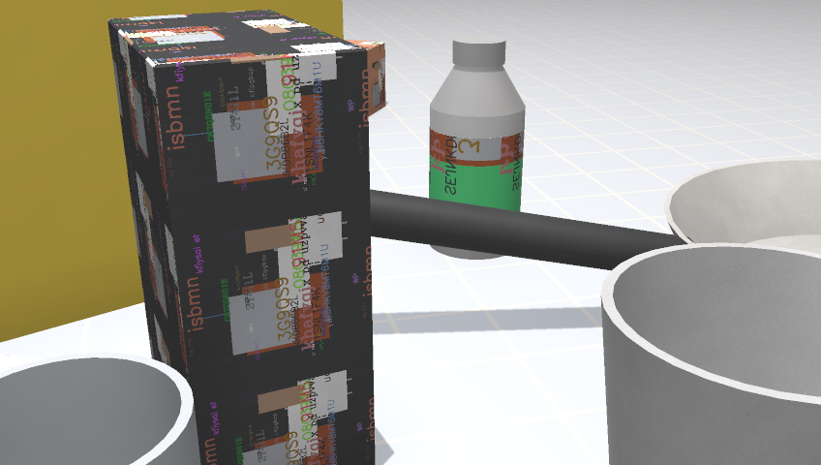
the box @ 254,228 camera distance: 0.26 metres
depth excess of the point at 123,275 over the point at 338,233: 0.16 metres
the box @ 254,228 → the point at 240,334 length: 0.04 metres
